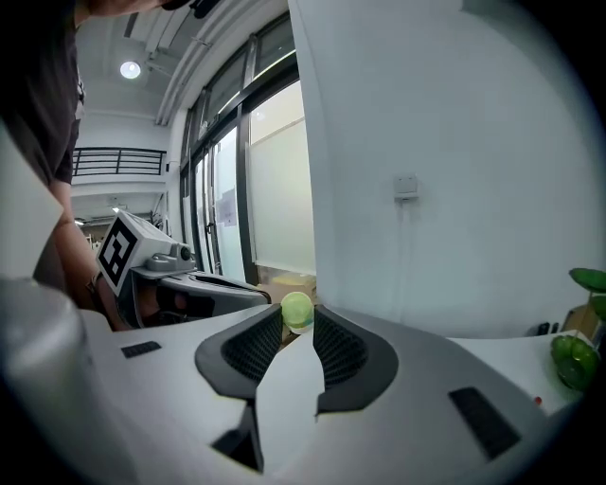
How much distance lies between the spot at pixel column 382, row 313 and the yellow-green ball at column 295, row 310, point to point?
=> 23.8 inches
Give me the depth of the yellow-green ball at column 295, row 310.
=> 4.2 inches
What distance separates the spot at pixel column 301, row 162 from the camera?
=> 40.1 inches
Which one is farther, camera-wise: the spot at pixel column 205, row 208 or the spot at pixel column 255, row 200?
=> the spot at pixel column 205, row 208
What distance is there between the spot at pixel column 301, row 162 and the spot at pixel column 205, row 208?
=> 65.2 inches
